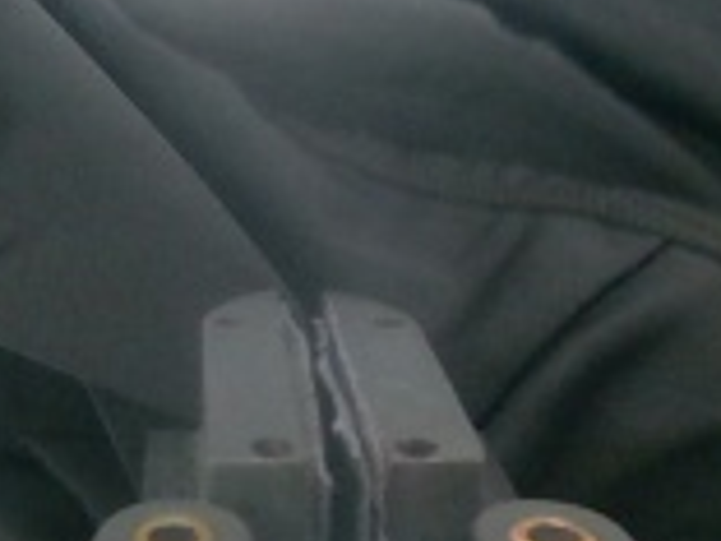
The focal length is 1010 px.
Query: Distance from the cloth at 159,108 to the point at 376,339? (in centimeters) Reply in plain English.
Result: I get 10.4cm.
Query: Give the depth of the point at 436,104 relative to the camera. (in centimeters) Reply in plain English.
Result: Approximately 19.8cm.
Query: I need to know which is nearer the camera, the point at 690,265 or the point at 316,43. Reply in plain English.
Result: It looks like the point at 690,265 is nearer.
Query: The cloth at 159,108 — depth? (in centimeters) Reply in plain English.
Result: About 19.4cm from the camera.
Query: How far off is the point at 376,339 from whoever took this picture? (in centimeters) Reply in plain English.
Result: 10.7cm.
